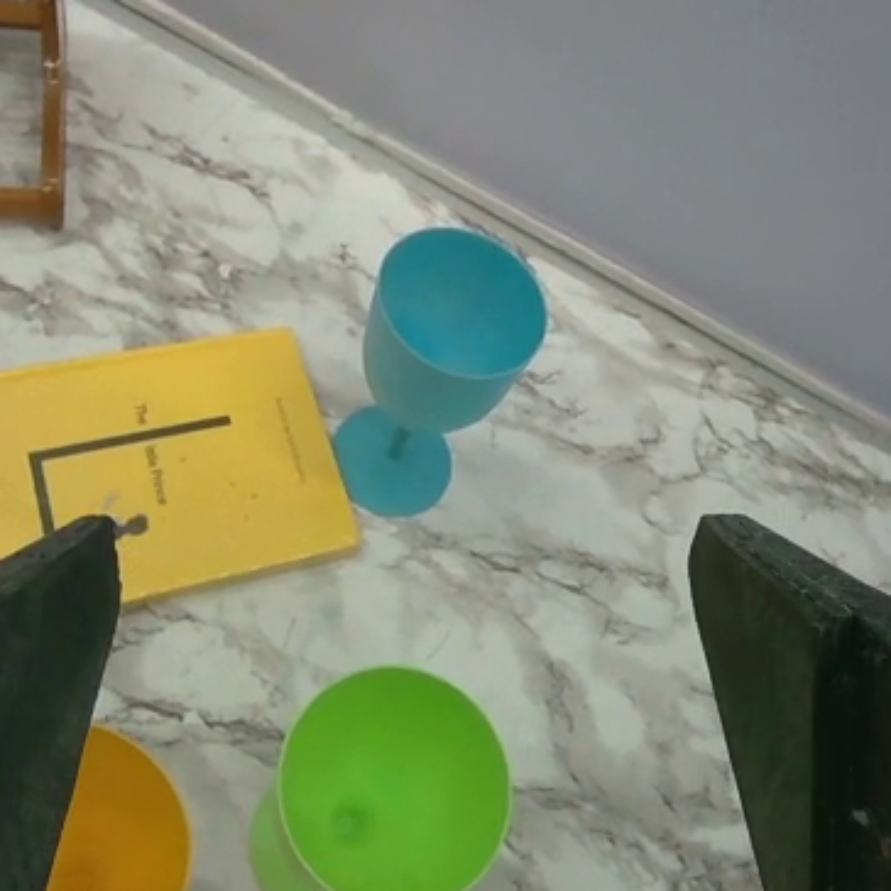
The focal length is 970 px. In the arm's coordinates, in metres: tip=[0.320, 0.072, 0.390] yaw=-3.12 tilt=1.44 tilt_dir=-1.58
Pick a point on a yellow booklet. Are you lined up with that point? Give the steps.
Yellow booklet: at (197, 444)
Going straight down, the gripper lands at: (227, 857)
Error right in the image ≈ -0.040 m
Error up in the image ≈ 0.210 m
Image right, in the arm's axes = (cos(yaw), sin(yaw)) = (cos(-3.12), sin(-3.12)) = (-1.000, -0.022)
Image up, in the arm's axes = (-sin(yaw), cos(yaw)) = (0.022, -1.000)
Move = error right * image right + error up * image up = -0.040 * (-1.000, -0.022) + 0.210 * (0.022, -1.000) = (0.045, -0.209) m
Goal = tip + move = (0.320, 0.072) + (0.045, -0.209) = (0.365, -0.137) m
Length of the move = sqrt(0.045^2 + (-0.209)^2) = 0.214 m
Lined up (within 0.02 m)? 0.214 >= 0.02, so no
